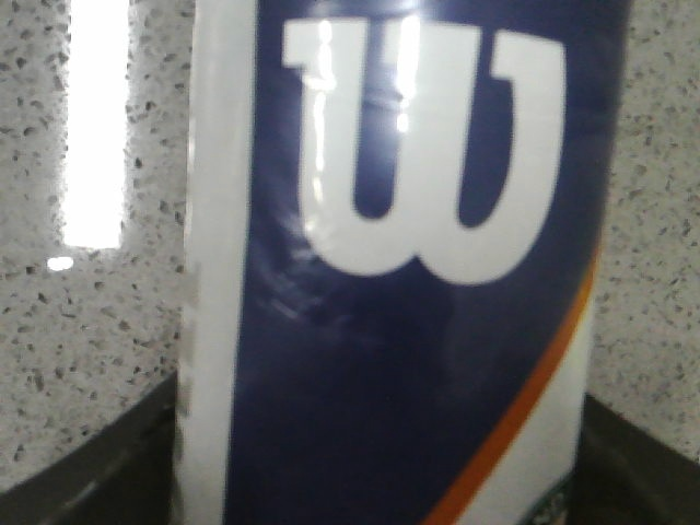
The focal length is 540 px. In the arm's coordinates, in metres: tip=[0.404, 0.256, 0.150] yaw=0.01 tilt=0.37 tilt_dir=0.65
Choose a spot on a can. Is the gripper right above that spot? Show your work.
Can: at (399, 158)
Where the gripper would land: (329, 358)
Gap right in the image ≈ -0.007 m, ignoring height (the point only appears right of the landing spot because of the viewpoint)
Gap up in the image ≈ 0.050 m
Image right, in the arm's axes = (cos(yaw), sin(yaw)) = (cos(0.01), sin(0.01)) = (1.000, 0.010)
Image up, in the arm's axes = (-sin(yaw), cos(yaw)) = (-0.010, 1.000)
Move = gap right * image right + gap up * image up = -0.007 * (1.000, 0.010) + 0.050 * (-0.010, 1.000) = (-0.007, 0.050) m
Target = tip + move = (0.404, 0.256) + (-0.007, 0.050) = (0.397, 0.306) m
Length of the move = sqrt((-0.007)^2 + 0.050^2) = 0.050 m
Lined up (within 0.02 m)? 0.050 >= 0.02, so no
